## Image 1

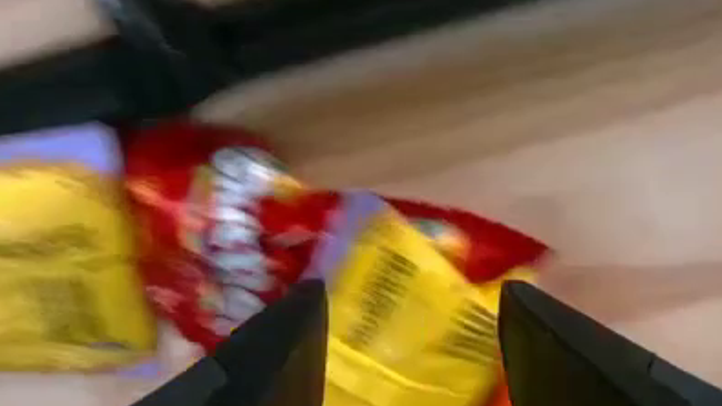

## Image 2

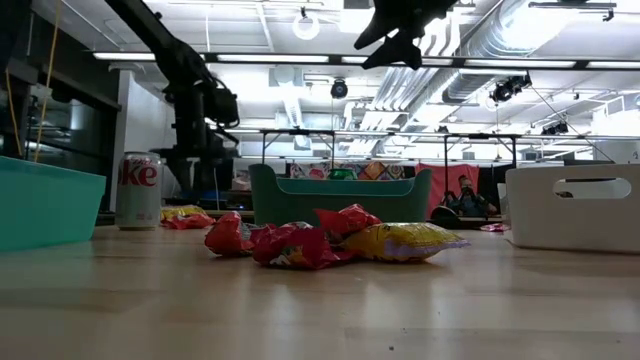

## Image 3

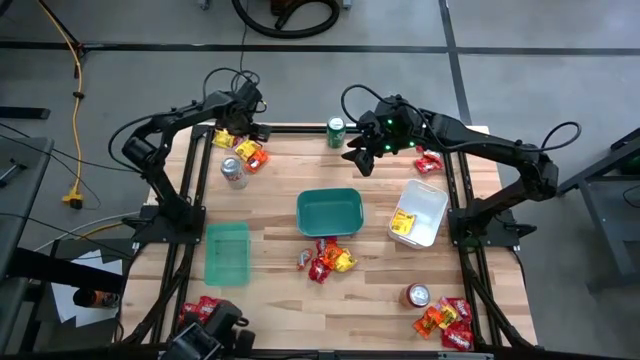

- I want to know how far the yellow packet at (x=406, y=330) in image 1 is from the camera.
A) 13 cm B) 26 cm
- A)
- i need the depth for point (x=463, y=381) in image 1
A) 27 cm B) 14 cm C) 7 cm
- B)
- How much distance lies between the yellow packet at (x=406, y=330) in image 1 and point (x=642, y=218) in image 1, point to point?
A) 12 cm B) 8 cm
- B)
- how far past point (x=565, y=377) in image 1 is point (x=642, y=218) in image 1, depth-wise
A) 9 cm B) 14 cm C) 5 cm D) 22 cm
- A)
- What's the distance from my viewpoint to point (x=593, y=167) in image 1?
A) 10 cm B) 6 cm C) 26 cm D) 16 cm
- D)
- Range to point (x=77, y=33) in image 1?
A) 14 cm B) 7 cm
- A)
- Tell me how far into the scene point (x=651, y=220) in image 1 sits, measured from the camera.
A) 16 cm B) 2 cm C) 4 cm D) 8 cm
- A)
